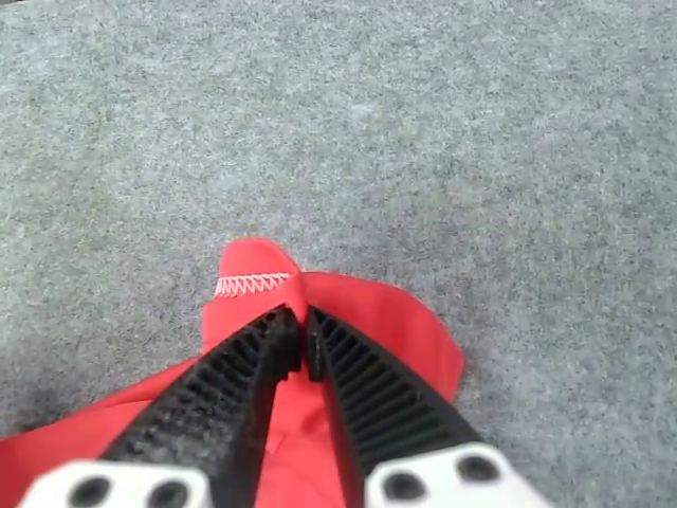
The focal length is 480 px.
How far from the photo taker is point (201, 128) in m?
0.263

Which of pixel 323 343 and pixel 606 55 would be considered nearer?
pixel 323 343

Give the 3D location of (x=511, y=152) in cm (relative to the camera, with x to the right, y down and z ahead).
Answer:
(8.2, -4.4, 22.2)

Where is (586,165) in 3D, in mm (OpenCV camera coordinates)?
(112, -37, 214)

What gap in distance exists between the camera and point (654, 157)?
0.681ft

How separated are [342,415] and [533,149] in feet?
0.563

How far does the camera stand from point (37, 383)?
0.267 m

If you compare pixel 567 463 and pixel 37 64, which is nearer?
pixel 567 463

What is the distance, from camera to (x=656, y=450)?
0.189 m

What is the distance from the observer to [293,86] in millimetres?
253

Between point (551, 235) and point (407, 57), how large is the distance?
0.111 m

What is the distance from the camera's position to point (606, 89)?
216mm

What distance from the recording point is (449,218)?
22.4 cm

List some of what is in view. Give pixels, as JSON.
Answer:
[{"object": "white-stitched hem", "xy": [252, 285]}]

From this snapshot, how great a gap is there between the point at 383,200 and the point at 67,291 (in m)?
0.186

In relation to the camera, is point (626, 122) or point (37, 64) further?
point (37, 64)

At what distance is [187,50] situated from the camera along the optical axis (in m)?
0.272

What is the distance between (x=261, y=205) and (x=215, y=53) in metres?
0.093
